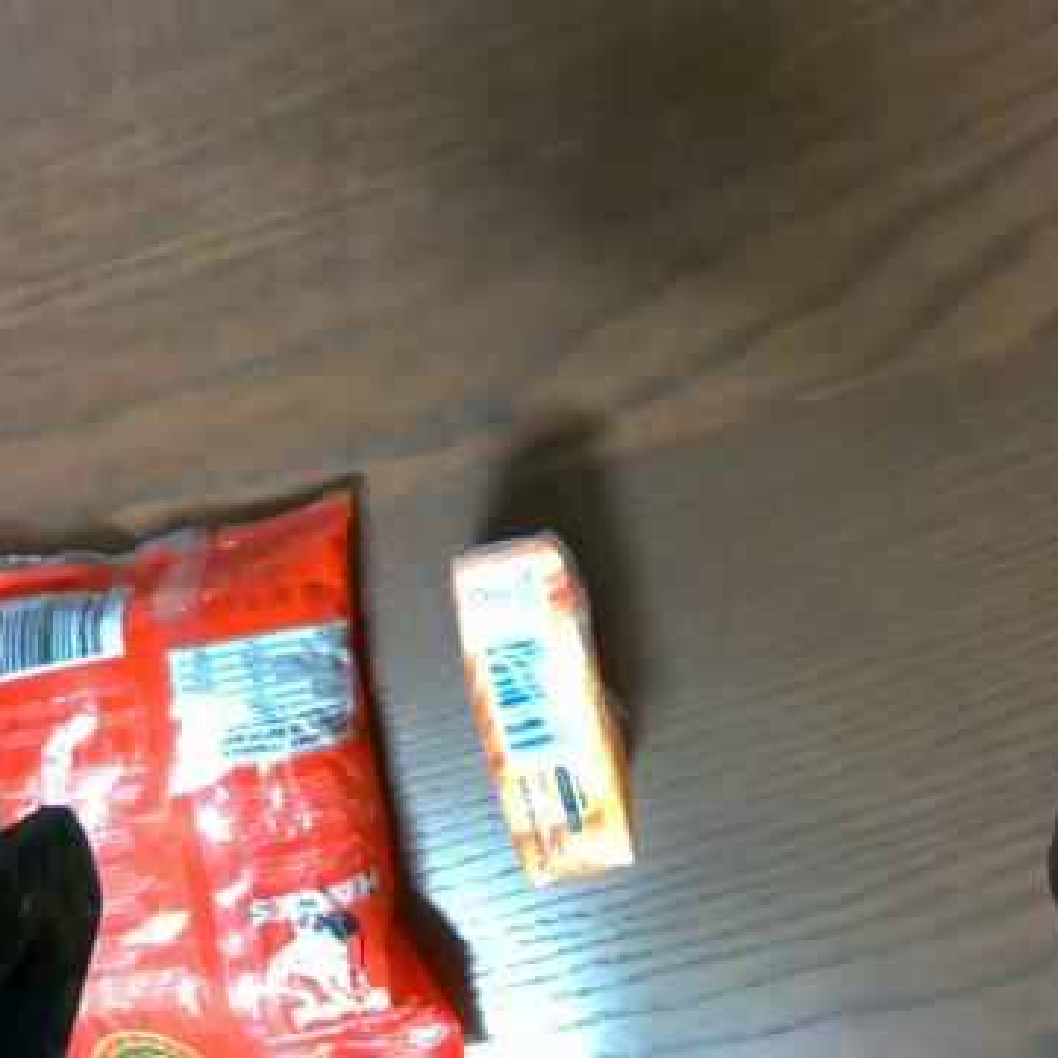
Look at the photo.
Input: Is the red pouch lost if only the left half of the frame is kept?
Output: no
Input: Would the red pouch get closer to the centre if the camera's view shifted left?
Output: yes
